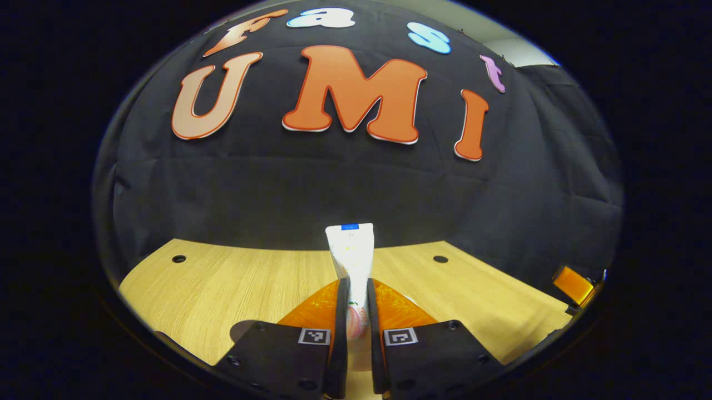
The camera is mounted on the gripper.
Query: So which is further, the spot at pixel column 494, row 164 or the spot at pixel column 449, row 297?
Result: the spot at pixel column 494, row 164
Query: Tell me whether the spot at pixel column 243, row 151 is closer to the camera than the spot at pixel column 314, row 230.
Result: yes
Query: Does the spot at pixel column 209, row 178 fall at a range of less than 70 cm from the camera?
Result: yes
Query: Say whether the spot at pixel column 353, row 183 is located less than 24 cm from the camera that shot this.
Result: no
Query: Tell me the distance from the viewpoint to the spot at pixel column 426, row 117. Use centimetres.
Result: 44.7 cm
